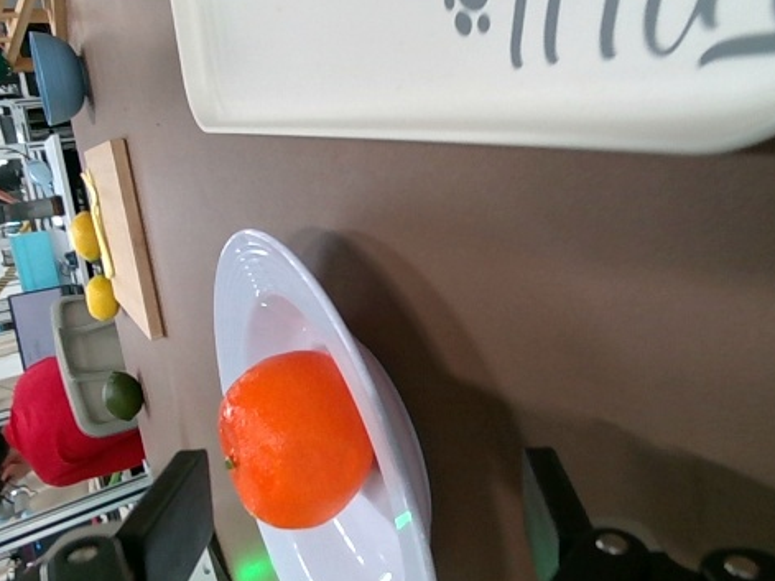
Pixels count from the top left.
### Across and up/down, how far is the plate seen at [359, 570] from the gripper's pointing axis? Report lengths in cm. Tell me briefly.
It's 1 cm left and 11 cm down.

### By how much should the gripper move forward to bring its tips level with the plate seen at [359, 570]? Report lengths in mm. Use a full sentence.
Measured along the approach axis, the fingertips are short of the plate seen at [359, 570] by 123 mm.

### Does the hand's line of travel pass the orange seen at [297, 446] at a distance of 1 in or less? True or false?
false

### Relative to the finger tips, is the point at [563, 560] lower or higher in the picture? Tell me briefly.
In the picture, the point at [563, 560] appears lower than the finger tips.

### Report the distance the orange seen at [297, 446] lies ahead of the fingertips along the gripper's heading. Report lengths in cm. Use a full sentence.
For the fingertips to be even with the orange seen at [297, 446], the arm must advance 9 cm.

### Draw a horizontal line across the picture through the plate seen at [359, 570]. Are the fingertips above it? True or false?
True.

